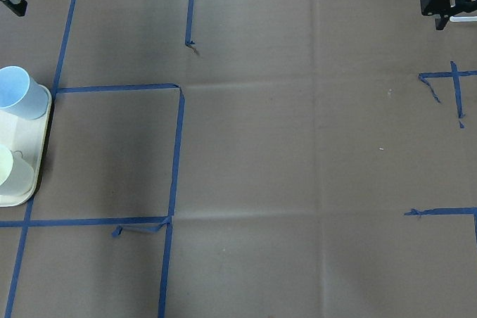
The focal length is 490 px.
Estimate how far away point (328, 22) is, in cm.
93.7
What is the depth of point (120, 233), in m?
0.79
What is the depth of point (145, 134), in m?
0.86
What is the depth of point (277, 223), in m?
0.78
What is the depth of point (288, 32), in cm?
93.0
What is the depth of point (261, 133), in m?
0.85
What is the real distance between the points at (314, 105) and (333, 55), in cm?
10.5
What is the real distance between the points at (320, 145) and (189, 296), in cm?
30.9
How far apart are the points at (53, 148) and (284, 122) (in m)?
0.41
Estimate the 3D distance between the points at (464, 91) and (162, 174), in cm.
53.9
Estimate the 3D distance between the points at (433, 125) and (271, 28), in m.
0.35
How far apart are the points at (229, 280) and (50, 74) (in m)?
0.51
